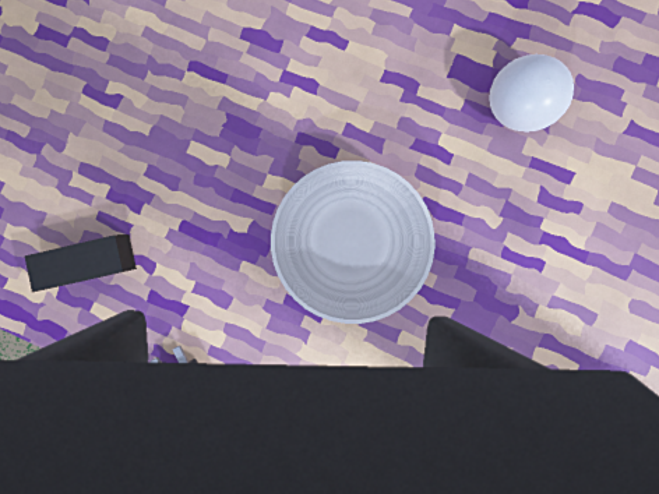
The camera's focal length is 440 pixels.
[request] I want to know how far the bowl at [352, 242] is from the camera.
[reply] ~0.369 m
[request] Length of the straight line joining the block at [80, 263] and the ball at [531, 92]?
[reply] ~0.371 m
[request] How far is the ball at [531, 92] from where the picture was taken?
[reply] ~0.314 m
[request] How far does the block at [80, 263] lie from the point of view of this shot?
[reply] ~0.349 m
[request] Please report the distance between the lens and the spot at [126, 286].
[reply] ~0.376 m
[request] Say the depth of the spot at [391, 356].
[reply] ~0.378 m
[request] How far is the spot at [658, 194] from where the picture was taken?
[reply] ~0.371 m
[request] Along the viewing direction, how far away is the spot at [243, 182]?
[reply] ~0.371 m
